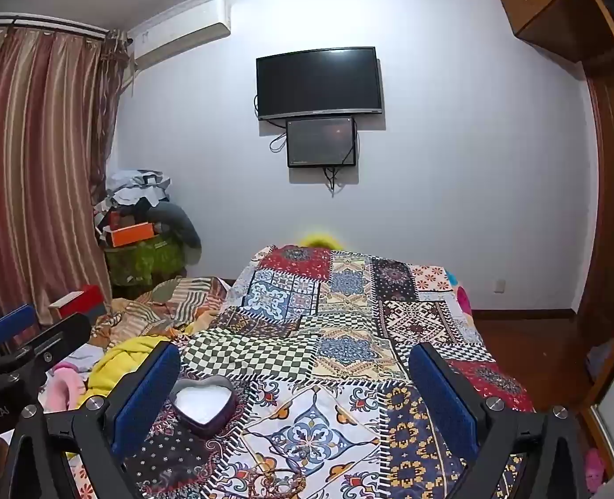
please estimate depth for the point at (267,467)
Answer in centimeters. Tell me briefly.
The z-distance from the camera to the point at (267,467) is 25.5 cm.
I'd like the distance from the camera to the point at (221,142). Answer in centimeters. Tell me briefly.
Measured from the camera, the point at (221,142) is 164.1 cm away.
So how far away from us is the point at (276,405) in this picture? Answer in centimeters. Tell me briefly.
The point at (276,405) appears at a camera distance of 35.1 cm.
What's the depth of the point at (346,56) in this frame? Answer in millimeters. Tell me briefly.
The point at (346,56) sits 1293 mm from the camera.
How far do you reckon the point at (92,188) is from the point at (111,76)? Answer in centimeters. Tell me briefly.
The distance separating the point at (92,188) and the point at (111,76) is roughly 97.8 cm.
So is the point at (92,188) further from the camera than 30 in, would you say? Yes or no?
Yes.
